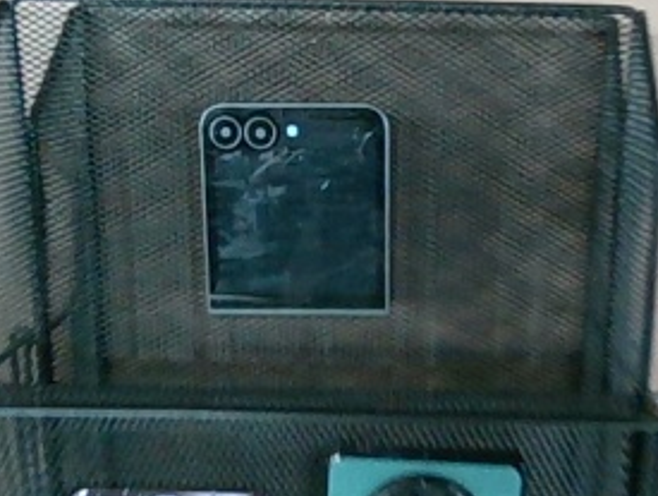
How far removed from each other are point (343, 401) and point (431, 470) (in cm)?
4.0

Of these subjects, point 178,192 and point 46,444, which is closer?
point 46,444

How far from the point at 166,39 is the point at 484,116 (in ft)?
0.487

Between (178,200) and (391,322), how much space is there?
11.7cm

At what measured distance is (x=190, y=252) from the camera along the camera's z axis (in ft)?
1.479

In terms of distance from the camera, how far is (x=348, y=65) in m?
0.425

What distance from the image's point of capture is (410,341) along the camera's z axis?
45.0 centimetres

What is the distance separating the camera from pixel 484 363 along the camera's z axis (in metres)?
0.448

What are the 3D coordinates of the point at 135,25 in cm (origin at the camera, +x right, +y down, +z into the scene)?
(-8.6, -10.0, 43.0)

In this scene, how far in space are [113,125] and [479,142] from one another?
0.169 m

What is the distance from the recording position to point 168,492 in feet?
1.121

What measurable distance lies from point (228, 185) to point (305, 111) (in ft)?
0.163

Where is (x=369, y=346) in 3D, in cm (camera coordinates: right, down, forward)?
(2.1, 4.8, 45.2)

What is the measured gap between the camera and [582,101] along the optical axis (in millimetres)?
418

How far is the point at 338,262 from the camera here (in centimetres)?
44.3

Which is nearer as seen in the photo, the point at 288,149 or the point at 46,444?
the point at 46,444

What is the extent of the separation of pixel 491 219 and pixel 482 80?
0.064 metres

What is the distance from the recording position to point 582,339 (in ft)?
1.447

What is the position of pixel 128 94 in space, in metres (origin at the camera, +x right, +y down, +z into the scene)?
(-0.091, -0.070, 0.437)

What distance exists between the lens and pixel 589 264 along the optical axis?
0.433 meters
